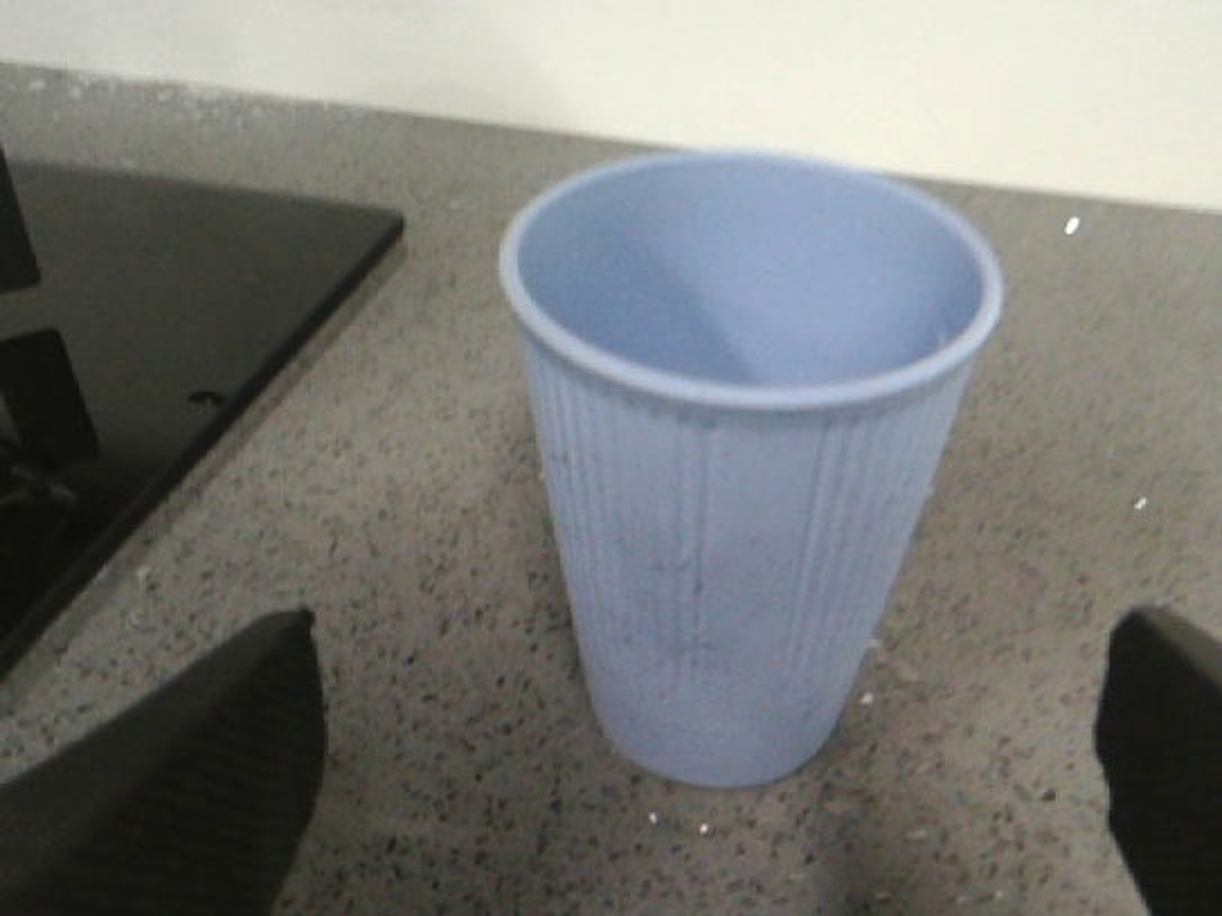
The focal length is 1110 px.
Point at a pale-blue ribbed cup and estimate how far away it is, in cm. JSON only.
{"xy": [743, 482], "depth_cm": 15.7}
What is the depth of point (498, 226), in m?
0.41
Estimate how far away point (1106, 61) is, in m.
0.43
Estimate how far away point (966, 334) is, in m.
0.17
